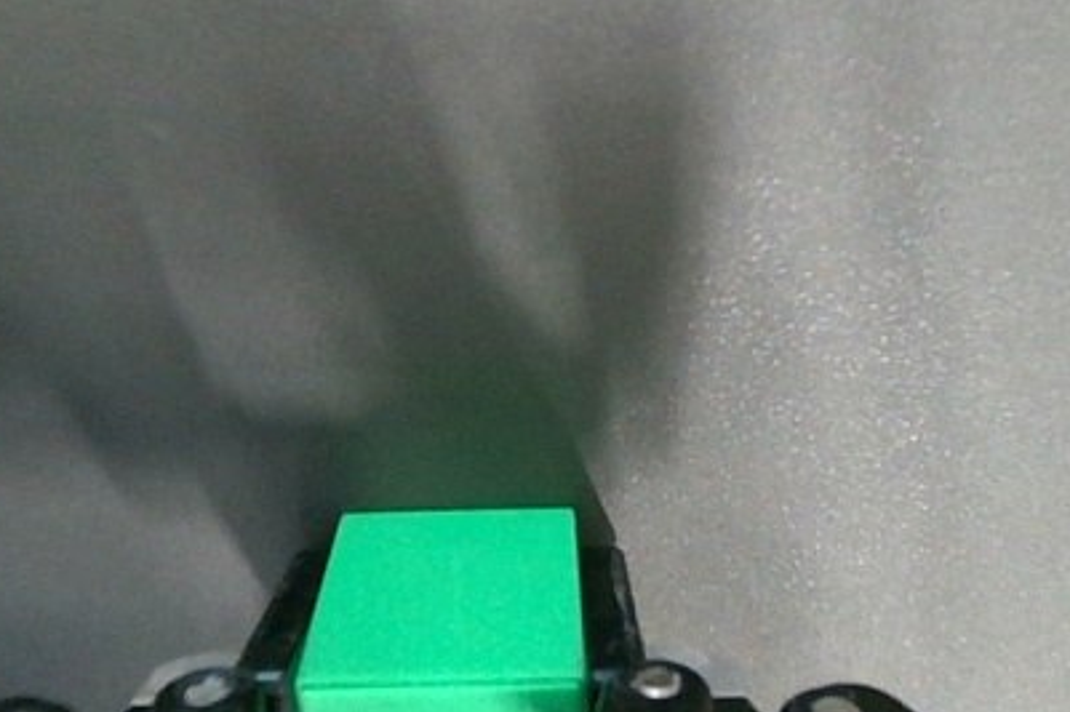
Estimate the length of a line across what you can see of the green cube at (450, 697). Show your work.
True size ≈ 3.4 cm
Edges: (300, 701), (585, 695)
Size in pixels = √((585 - 300)² + (701 - 695)²) = 285 px
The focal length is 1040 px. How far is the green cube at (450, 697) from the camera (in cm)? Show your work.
Depth = focal length × true size / size in pixels = 1040 × 3.4 / 285 = 12.4 cm
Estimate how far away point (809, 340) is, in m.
0.14
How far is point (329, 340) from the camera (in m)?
0.14
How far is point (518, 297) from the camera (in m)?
0.14
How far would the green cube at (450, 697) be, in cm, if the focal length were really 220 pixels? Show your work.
Depth = focal length × true size / size in pixels = 220 × 3.4 / 285 = 2.6 cm
